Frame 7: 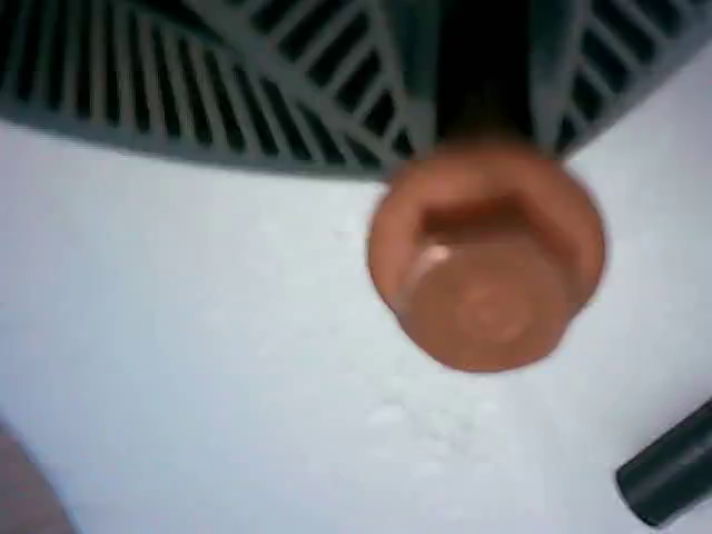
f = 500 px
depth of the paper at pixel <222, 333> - 9 in.
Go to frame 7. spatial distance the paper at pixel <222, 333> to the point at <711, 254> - 10 in.
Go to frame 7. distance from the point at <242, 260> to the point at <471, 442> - 5 in.
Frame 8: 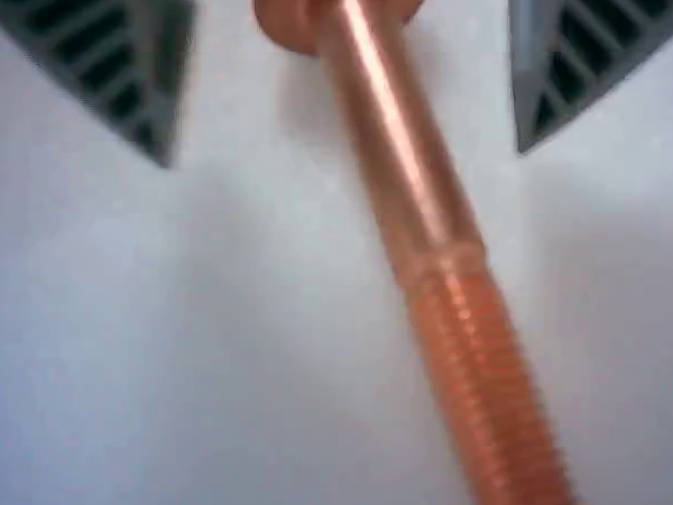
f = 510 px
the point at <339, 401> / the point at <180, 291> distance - 2 in.
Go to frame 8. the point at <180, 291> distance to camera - 5 in.
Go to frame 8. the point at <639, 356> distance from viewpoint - 6 in.
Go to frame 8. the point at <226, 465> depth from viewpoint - 6 in.
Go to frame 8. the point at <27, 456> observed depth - 7 in.
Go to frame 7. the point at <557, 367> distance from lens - 10 in.
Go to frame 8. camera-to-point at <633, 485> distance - 6 in.
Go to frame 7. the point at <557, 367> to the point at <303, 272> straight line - 5 in.
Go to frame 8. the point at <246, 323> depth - 5 in.
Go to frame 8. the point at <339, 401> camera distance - 6 in.
